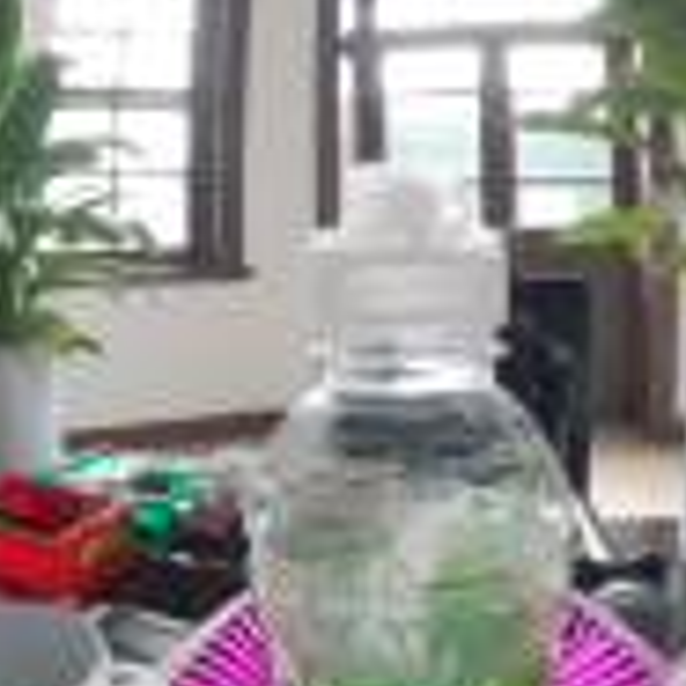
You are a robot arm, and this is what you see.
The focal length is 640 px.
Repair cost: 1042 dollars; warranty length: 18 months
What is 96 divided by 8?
96 divided by 8 is 12.
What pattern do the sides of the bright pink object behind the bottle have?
Slatted, with narrow openings
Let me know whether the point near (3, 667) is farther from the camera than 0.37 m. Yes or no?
No.
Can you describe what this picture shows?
A clear plastic bottle with a white cap stands in front of a pink slatted basket and a cluttered table, with green plants and dark-framed windows in the background.
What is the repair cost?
The repair cost is 1042 dollars.
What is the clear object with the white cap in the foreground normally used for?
Holding liquids
